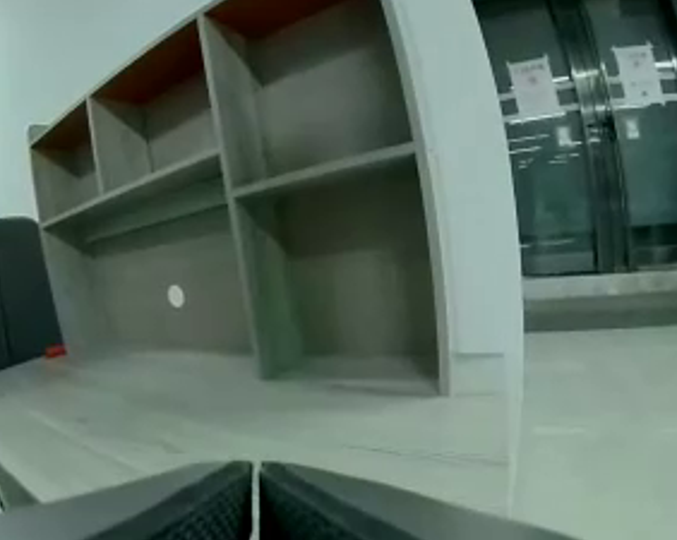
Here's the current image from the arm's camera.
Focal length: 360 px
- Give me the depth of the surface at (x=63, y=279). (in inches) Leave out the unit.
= 29.4
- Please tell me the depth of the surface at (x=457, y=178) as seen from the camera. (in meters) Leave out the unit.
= 0.484
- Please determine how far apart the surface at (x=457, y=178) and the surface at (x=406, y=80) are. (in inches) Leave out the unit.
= 6.4
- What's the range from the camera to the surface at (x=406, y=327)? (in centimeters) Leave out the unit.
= 53.6
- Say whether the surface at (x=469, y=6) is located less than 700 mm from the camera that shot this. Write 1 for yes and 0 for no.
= 1
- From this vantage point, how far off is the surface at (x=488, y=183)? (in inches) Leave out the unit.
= 18.6
